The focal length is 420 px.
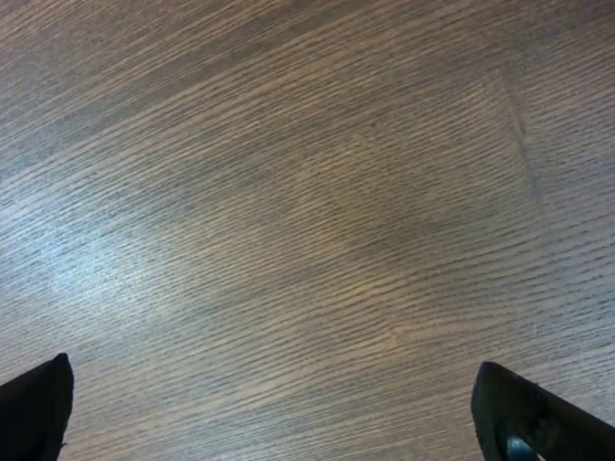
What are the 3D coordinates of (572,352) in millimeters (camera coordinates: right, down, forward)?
(115, 53, 191)

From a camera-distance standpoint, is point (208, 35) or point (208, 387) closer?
point (208, 35)

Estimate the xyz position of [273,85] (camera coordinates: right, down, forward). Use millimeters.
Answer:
(-15, -63, 179)

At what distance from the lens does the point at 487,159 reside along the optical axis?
0.180 m

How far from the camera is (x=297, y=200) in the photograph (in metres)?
0.186

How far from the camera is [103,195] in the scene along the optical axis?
19.0 cm

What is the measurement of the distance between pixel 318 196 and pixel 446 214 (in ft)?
0.182

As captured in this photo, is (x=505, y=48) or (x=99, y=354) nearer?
(x=505, y=48)

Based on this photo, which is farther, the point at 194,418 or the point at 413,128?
the point at 194,418

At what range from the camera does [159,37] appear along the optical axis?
0.178 m

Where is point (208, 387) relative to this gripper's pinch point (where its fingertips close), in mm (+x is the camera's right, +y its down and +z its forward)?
(-41, 43, 108)

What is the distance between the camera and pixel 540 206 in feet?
0.596

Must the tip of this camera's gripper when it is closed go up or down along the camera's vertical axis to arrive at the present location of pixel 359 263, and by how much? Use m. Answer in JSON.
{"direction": "up", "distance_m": 0.020}

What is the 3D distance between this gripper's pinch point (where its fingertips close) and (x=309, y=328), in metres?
0.101

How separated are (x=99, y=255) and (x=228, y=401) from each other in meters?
0.096

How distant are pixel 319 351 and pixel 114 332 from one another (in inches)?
4.03

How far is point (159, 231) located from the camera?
0.192m

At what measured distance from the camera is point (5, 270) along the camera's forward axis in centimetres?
19.9

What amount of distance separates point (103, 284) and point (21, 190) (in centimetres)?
6.2

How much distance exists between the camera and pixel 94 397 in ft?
0.679

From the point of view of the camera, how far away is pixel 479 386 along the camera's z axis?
3.78 inches

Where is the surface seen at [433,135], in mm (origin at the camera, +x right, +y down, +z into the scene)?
(53, -40, 179)

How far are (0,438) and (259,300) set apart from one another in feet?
0.430

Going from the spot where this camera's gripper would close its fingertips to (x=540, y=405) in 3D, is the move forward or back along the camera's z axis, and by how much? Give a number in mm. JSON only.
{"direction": "back", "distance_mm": 18}

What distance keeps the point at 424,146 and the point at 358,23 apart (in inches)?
2.29
